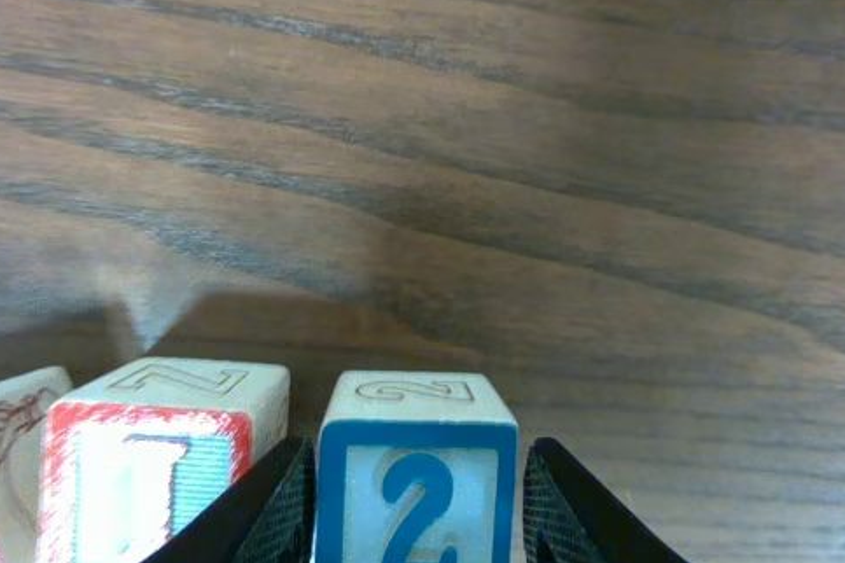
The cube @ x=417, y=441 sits 1.5 cm from the gripper's fingertips.
